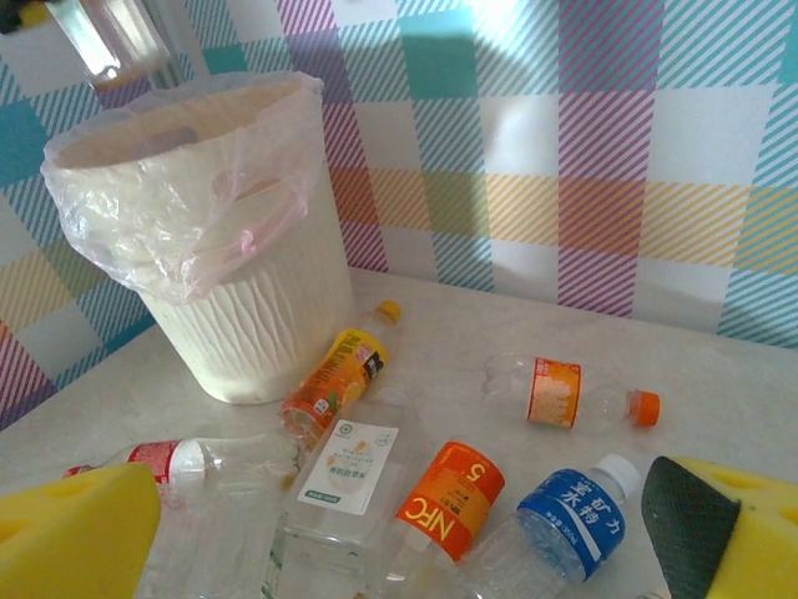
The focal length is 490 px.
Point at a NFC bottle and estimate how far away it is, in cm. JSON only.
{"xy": [451, 498], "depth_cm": 36.0}
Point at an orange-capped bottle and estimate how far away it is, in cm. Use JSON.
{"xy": [555, 391], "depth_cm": 43.9}
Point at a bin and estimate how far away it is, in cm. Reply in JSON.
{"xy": [251, 313], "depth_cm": 48.9}
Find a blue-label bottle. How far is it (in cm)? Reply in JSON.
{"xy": [576, 519], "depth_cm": 32.8}
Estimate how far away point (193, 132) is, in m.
0.610
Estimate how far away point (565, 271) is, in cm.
59.5
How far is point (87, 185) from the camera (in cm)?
39.1
